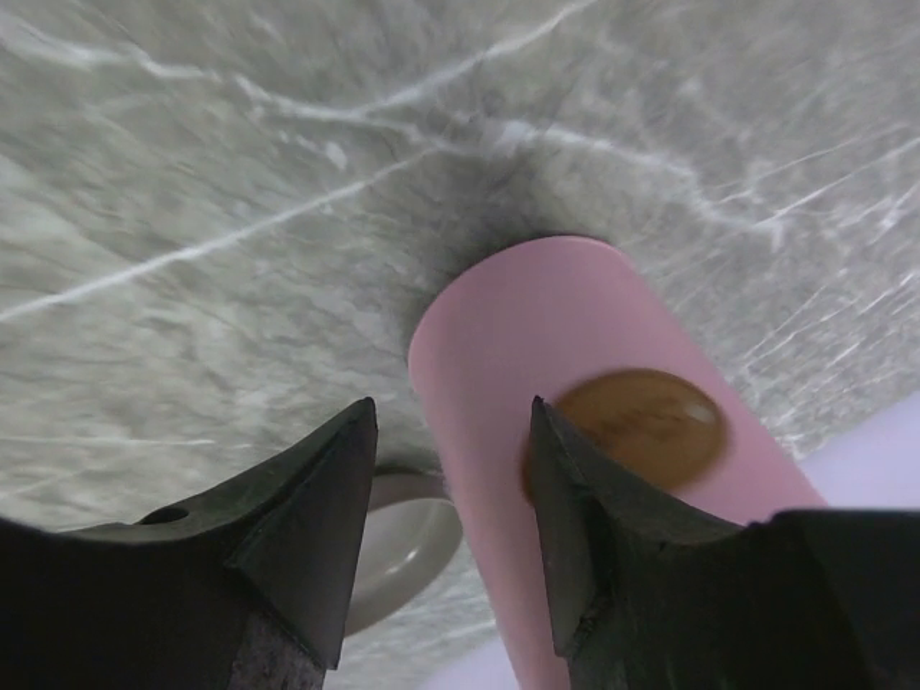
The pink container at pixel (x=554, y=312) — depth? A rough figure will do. About 181 millimetres.
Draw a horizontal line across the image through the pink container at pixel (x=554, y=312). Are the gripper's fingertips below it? Yes.
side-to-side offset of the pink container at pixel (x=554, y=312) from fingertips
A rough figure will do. 32 millimetres to the right.
